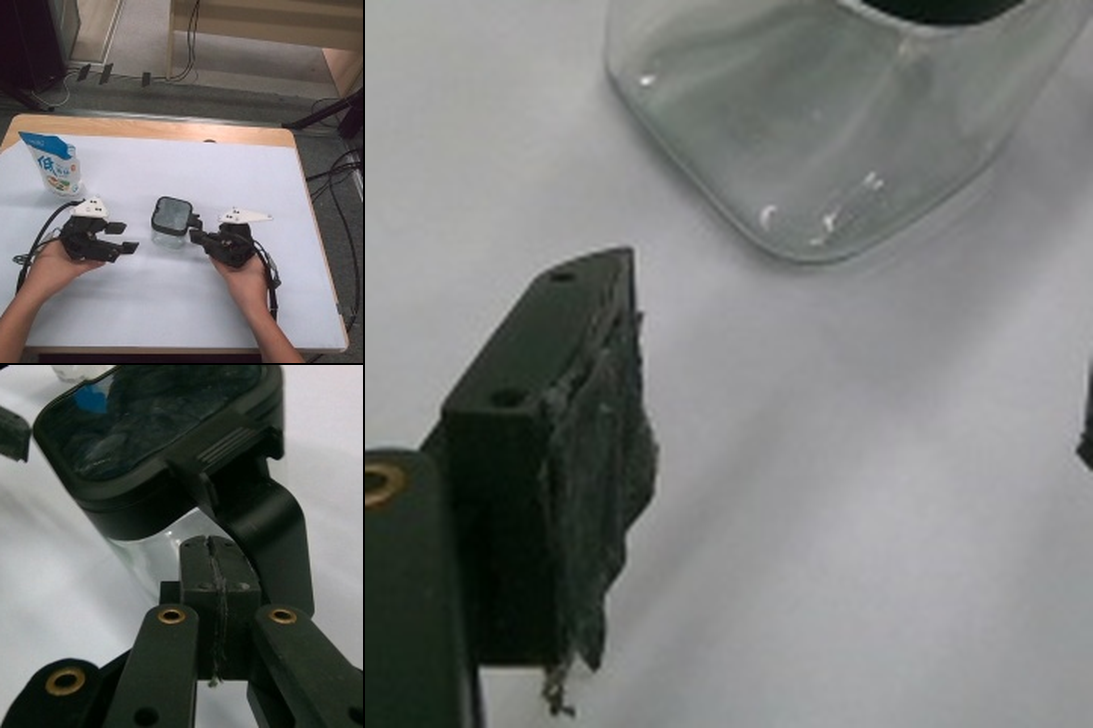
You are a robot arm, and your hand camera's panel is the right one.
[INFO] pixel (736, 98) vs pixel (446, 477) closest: Pixel (446, 477).
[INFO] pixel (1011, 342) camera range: 181 millimetres.
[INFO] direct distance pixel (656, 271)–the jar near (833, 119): 44 millimetres.
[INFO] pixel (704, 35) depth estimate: 167 millimetres.
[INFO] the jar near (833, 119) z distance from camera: 168 millimetres.
